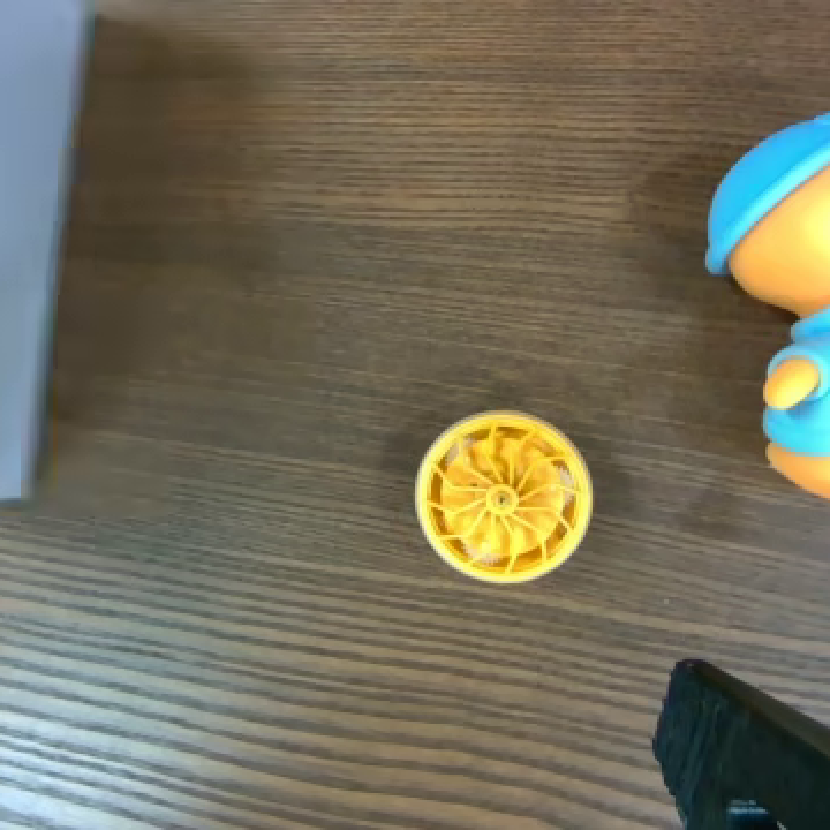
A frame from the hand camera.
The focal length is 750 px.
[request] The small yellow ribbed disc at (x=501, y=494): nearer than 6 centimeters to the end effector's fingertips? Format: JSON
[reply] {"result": false}
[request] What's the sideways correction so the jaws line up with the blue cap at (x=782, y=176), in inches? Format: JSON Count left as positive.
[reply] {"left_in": -4.8}
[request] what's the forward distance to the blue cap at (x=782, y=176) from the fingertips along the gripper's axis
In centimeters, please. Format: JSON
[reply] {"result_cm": 12.9}
